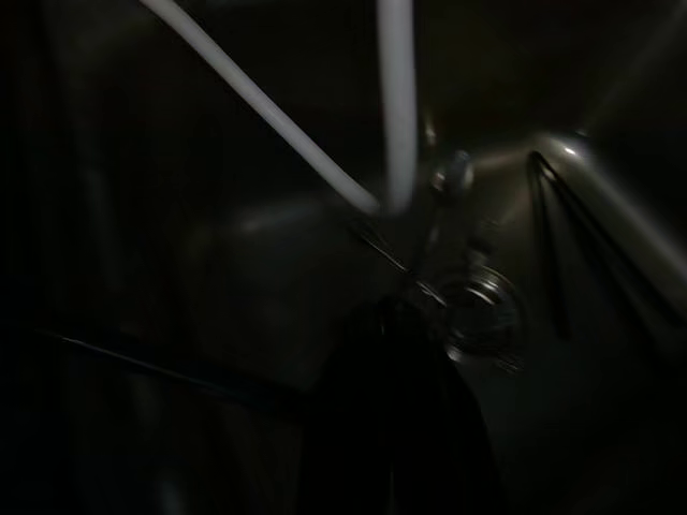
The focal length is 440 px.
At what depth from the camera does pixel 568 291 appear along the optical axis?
415 mm

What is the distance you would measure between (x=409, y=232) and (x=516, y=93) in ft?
0.572

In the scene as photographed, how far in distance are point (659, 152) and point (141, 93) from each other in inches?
18.35

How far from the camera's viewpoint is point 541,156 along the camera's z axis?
0.485 meters

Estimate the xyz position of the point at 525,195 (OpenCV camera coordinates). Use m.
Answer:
(0.190, -0.063, 0.464)

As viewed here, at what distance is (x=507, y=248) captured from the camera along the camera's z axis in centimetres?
42.6

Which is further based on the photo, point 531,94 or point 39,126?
point 531,94

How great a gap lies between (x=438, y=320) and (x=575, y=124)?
0.901ft

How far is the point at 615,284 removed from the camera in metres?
0.426

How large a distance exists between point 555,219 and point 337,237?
0.236 m

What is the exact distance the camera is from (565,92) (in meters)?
0.446

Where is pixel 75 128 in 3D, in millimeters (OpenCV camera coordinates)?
(-106, -49, 169)

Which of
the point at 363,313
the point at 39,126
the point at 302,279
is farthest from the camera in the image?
the point at 302,279

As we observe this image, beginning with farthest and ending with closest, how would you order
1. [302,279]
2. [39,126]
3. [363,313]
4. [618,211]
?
[618,211]
[302,279]
[39,126]
[363,313]

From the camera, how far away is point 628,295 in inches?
16.58

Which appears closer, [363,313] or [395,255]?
[363,313]

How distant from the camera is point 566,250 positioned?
439 millimetres

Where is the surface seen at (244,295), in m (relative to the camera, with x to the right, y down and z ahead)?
(-0.081, 0.032, 0.342)

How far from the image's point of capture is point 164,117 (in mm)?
236

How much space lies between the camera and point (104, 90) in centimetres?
19.5

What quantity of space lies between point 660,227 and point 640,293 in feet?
0.241

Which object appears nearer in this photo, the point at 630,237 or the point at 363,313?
the point at 363,313

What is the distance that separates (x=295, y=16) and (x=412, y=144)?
16.2 centimetres
